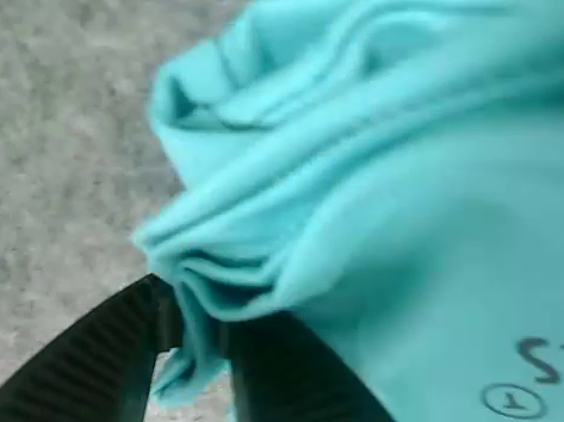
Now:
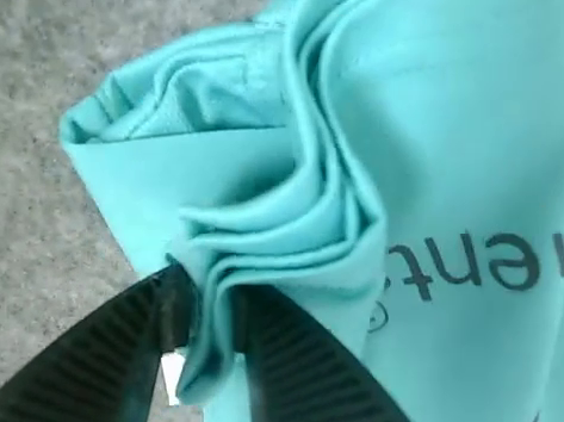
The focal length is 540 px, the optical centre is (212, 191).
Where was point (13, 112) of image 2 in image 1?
[84, 48]
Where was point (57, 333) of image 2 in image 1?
hidden
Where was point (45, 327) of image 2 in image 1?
hidden
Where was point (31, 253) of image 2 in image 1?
[93, 238]
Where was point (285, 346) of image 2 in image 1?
on the gripper
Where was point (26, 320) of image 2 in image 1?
[80, 310]
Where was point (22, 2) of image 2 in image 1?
out of view
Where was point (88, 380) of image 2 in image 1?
on the gripper
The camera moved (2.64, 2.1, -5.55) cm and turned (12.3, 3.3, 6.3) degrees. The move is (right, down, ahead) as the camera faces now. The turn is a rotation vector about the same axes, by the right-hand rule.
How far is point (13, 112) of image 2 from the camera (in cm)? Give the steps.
Same point in image 1: (84, 48)
Lens distortion: small
With the camera's turn undone = (84, 48) rotated by (-12.3, -3.3, -6.3) degrees = (47, 182)
Disparity in y = 182 - 112 = 70 px
Pixels from centre = 182 - 191 = -9 px
Depth = (focal length * move down - pixels from centre * move ahead) / disparity = (540 * 2.1 - (-9) * (-5.55)) / 70 = (1134 - 49.95) / 70 = 1084.05 / 70 = 15.5 cm
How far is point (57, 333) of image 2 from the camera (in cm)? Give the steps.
Same point in image 1: hidden, so can't triangulate
Depth by eye ~ 19.0 cm
